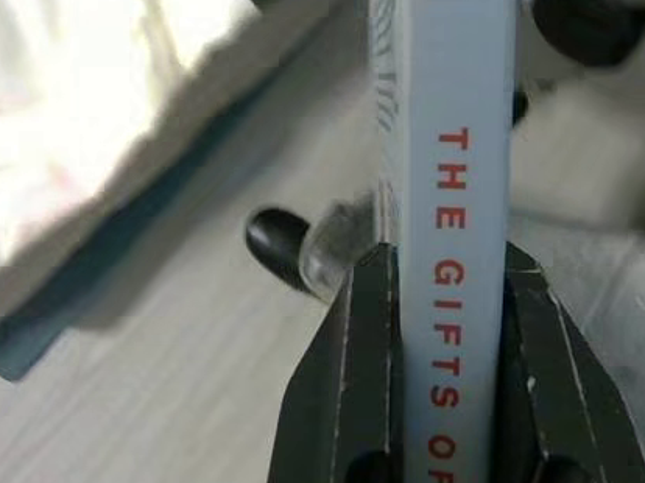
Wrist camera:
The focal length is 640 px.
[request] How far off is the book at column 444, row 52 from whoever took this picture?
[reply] Approx. 0.065 m
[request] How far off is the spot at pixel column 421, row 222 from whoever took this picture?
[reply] Approx. 0.070 m
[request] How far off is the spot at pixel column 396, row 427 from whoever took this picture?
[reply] Approx. 0.069 m
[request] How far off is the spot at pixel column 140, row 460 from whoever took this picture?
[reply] Approx. 0.648 m
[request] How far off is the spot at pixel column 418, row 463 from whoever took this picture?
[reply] Approx. 0.077 m
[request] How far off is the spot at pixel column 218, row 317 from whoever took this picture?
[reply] Approx. 0.663 m
